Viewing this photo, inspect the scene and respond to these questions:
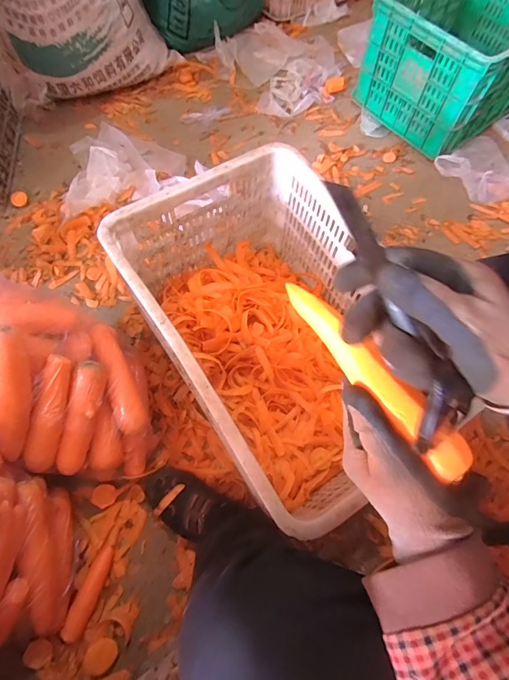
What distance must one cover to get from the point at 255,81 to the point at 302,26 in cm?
32.1

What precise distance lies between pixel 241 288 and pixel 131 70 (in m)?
0.78

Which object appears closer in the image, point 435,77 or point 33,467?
point 33,467

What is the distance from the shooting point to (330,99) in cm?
107.8

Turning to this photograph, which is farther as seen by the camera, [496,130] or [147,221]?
[496,130]

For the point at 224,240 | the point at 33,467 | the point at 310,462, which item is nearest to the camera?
the point at 33,467

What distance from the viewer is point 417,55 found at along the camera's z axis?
0.87 meters

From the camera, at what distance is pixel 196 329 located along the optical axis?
0.65 m

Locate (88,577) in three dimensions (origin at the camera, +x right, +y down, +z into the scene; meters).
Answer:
(-0.260, 0.372, 0.576)

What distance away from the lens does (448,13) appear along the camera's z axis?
1.09 m

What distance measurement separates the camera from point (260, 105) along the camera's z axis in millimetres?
1044

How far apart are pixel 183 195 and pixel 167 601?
2.169 feet

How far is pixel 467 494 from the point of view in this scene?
672 mm

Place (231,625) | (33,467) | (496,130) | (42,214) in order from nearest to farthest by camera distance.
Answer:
1. (231,625)
2. (33,467)
3. (42,214)
4. (496,130)

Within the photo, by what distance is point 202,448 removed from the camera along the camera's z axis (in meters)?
0.68

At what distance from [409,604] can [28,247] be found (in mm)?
938

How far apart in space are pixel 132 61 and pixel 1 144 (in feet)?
1.35

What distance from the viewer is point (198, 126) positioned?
1.01 m

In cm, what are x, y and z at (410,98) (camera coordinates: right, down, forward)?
(40.1, -62.0, 94.6)

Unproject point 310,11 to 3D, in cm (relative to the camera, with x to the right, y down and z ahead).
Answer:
(18.9, -110.1, 123.3)

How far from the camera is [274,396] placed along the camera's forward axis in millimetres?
672

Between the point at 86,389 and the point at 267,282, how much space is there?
40.3cm

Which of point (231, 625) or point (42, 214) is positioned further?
point (42, 214)
